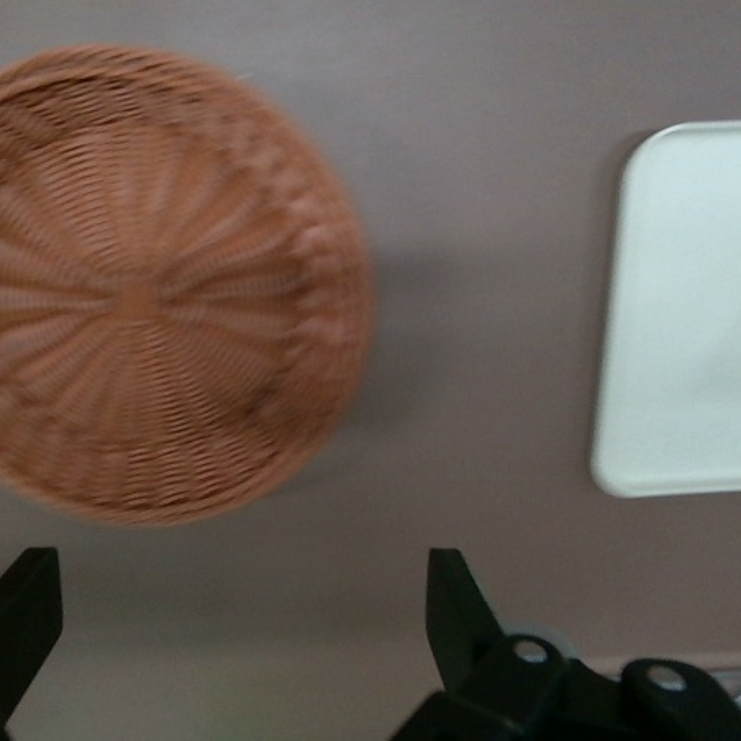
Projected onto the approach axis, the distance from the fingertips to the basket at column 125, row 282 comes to 26.7 cm.
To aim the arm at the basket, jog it 9.8 cm left and 5.7 cm up.
